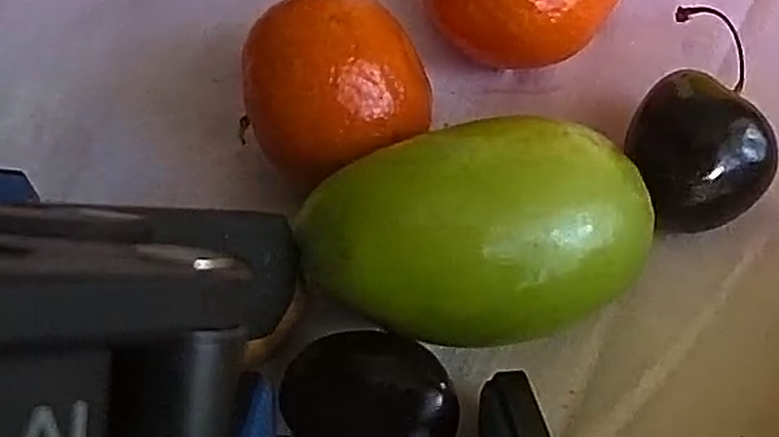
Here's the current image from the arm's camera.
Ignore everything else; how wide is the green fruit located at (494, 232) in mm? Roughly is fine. About 33mm across.
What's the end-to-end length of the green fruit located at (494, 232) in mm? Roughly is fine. My estimate is 54mm.
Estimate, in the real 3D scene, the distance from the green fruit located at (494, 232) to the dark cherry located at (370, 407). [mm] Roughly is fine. Roughly 30mm.
